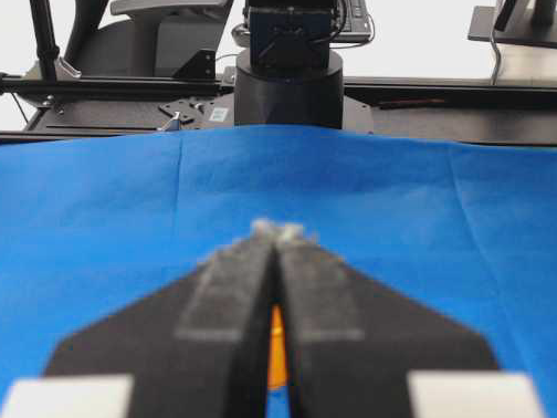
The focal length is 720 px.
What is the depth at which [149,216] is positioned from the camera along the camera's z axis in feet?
1.791

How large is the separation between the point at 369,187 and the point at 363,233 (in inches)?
2.31

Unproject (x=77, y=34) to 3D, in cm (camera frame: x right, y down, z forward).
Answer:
(-40.7, -35.4, 146.5)

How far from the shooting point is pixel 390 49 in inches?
40.13

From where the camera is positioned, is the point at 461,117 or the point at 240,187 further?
the point at 461,117

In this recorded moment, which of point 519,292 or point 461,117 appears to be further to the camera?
point 461,117

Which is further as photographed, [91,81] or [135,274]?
[91,81]

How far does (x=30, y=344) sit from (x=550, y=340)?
316 mm

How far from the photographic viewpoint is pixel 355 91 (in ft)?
2.599

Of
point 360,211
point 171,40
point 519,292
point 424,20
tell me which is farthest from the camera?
point 171,40

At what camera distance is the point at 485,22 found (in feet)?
3.607

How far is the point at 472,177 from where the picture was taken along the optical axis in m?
0.576

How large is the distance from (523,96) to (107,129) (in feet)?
1.462

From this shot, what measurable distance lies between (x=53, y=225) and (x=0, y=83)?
37.7 centimetres

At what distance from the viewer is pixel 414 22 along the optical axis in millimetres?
1115

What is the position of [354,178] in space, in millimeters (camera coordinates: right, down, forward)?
(60, -24, 569)

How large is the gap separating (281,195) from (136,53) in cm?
92.9

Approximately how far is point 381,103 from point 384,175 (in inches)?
9.20

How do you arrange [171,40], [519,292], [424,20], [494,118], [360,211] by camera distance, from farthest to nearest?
[171,40]
[424,20]
[494,118]
[360,211]
[519,292]

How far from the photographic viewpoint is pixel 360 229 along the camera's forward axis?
1.707ft

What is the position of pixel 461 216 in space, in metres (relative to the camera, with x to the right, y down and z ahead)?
(0.136, 0.005, 0.535)

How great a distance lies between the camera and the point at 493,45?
100.6cm

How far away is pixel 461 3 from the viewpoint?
1.194m
